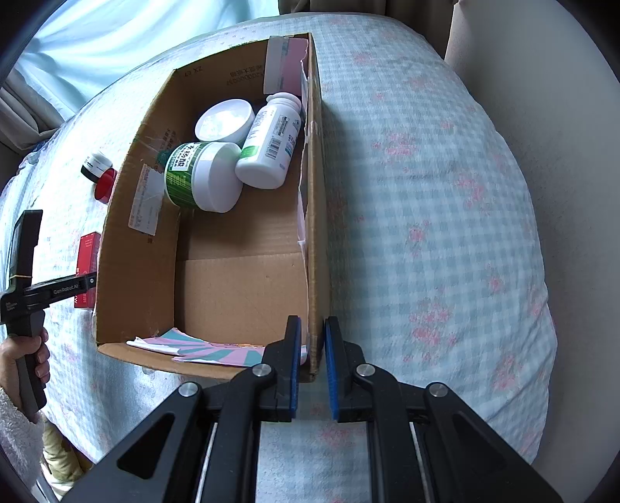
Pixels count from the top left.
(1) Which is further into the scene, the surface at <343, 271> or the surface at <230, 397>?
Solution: As for the surface at <343, 271> and the surface at <230, 397>, the farther away is the surface at <343, 271>.
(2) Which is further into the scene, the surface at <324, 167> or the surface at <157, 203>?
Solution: As for the surface at <324, 167> and the surface at <157, 203>, the farther away is the surface at <324, 167>.
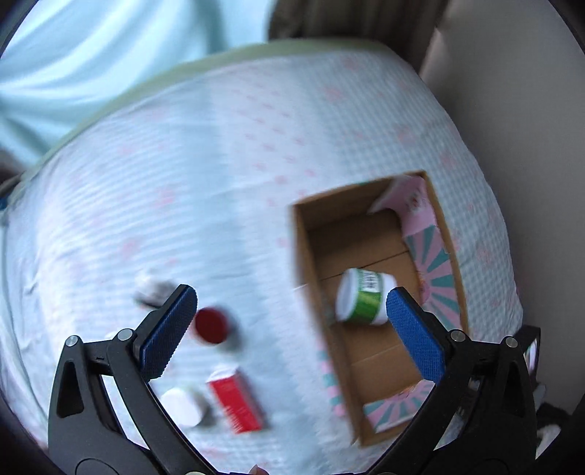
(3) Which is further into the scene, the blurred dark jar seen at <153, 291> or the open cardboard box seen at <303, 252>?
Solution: As for the blurred dark jar seen at <153, 291> and the open cardboard box seen at <303, 252>, the farther away is the blurred dark jar.
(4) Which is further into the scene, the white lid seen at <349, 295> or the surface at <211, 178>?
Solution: As for the white lid seen at <349, 295> and the surface at <211, 178>, the farther away is the surface at <211, 178>.
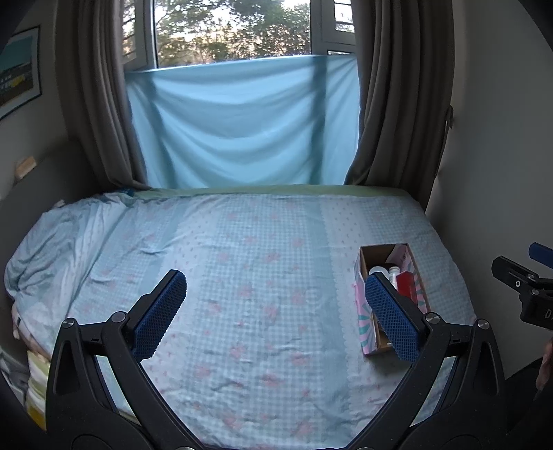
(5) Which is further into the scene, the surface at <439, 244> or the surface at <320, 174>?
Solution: As for the surface at <439, 244> and the surface at <320, 174>, the farther away is the surface at <320, 174>.
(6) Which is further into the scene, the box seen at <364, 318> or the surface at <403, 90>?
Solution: As for the box seen at <364, 318> and the surface at <403, 90>, the farther away is the surface at <403, 90>.
